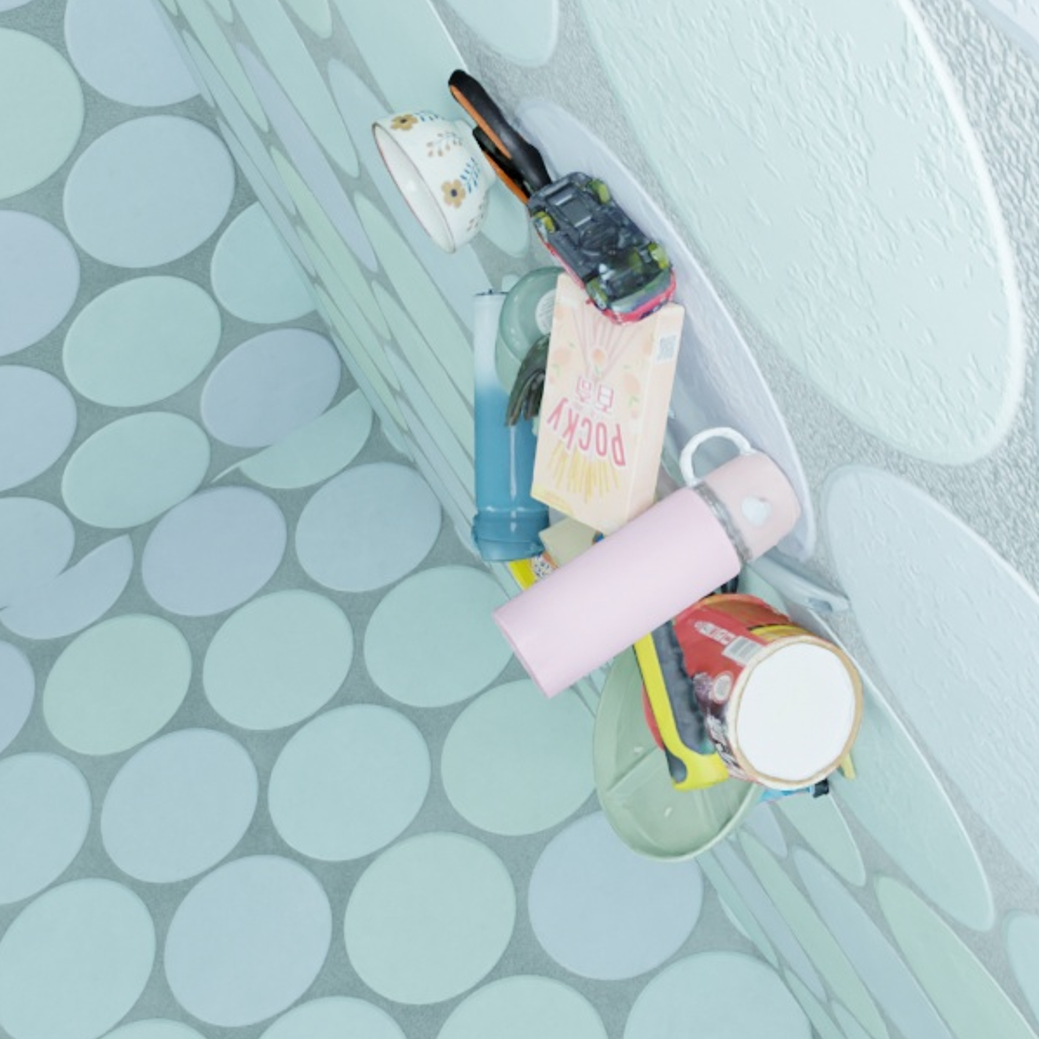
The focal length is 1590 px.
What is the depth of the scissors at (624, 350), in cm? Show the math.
Edges: (560, 276), (560, 425)
Real size across the line of sight ≈ 10.0 cm
Apparent size = 425 - 276 = 149 px
Distance from the camera = focal length · real size / apparent size = 1590 · 10.0 / 149 = 106.7 cm
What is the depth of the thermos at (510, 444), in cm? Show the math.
Edges: (507, 293), (505, 564)
Real size across the line of sight ≈ 22.1 cm
Apparent size = √((507 - 505)² + (564 - 293)²) = 271 px
Distance from the camera = focal length · real size / apparent size = 1590 · 22.1 / 271 = 129.7 cm
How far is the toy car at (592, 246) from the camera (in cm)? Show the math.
Edges: (550, 182), (657, 310)
Real size across the line of sight ≈ 10.0 cm
Apparent size = √((657 - 550)² + (310 - 182)²) = 167 px
Distance from the camera = focal length · real size / apparent size = 1590 · 10.0 / 167 = 95.2 cm
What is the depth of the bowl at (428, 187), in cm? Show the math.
Edges: (389, 116), (465, 245)
Real size across the line of sight ≈ 11.4 cm
Apparent size = √((465 - 389)² + (245 - 116)²) = 150 px
Distance from the camera = focal length · real size / apparent size = 1590 · 11.4 / 150 = 120.8 cm
